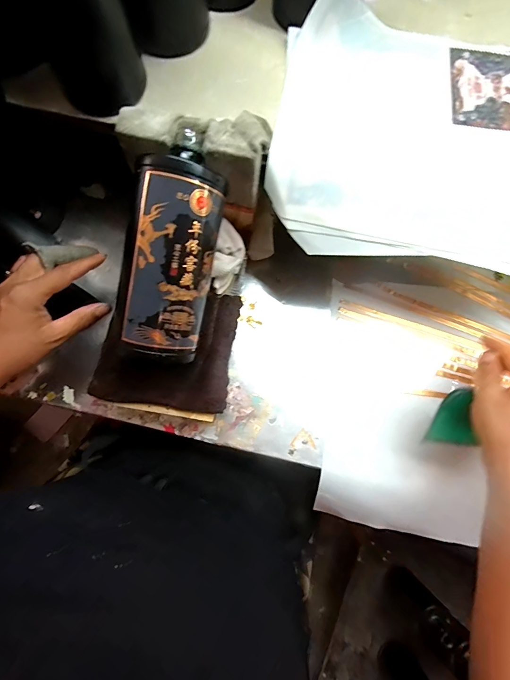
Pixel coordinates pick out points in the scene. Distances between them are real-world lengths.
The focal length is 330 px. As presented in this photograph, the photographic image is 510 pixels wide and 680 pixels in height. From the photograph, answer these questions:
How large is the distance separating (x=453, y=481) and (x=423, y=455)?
3.8 centimetres

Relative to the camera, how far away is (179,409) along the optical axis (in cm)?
33.6

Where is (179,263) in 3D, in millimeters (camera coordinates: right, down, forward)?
(-62, -62, 271)

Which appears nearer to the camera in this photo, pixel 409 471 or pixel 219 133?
pixel 219 133

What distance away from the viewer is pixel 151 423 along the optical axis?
1.204 feet

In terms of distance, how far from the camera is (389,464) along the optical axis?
1.208 ft

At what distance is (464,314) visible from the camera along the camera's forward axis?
1.350ft

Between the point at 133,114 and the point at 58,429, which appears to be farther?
the point at 58,429

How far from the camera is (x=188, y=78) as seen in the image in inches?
12.80

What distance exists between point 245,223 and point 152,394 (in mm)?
214

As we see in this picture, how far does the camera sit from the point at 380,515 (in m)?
0.373

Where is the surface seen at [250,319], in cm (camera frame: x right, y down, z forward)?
(-0.5, -2.5, 40.7)

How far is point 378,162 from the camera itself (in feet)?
1.045

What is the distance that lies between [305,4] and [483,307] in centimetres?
37.3

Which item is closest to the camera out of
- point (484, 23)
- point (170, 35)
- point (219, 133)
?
point (219, 133)

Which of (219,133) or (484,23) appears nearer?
(219,133)

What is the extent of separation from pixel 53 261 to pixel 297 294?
27.1cm

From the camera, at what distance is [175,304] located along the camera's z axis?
0.915ft

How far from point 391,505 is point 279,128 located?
0.409 meters

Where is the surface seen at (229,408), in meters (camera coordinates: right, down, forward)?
(-0.029, 0.078, 0.377)

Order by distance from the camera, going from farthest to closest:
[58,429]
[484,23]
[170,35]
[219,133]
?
[58,429] > [484,23] > [170,35] > [219,133]

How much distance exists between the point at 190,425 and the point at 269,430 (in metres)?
0.089

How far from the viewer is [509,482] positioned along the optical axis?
273mm
